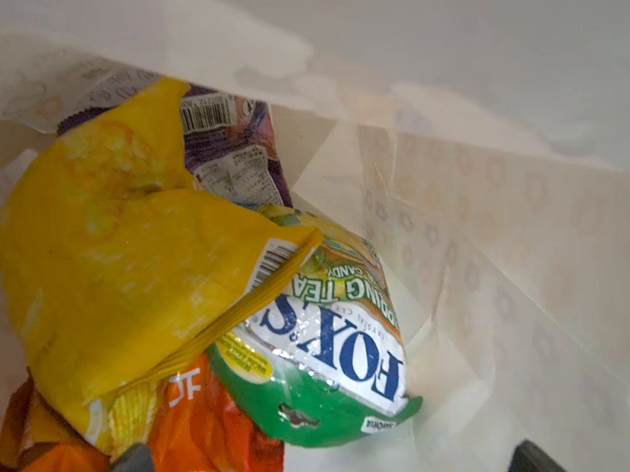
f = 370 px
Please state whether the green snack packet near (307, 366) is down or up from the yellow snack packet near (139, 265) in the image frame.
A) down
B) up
A
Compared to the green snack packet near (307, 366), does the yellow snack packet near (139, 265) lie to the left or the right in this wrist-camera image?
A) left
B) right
A
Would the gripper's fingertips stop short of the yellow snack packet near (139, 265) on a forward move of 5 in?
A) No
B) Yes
A
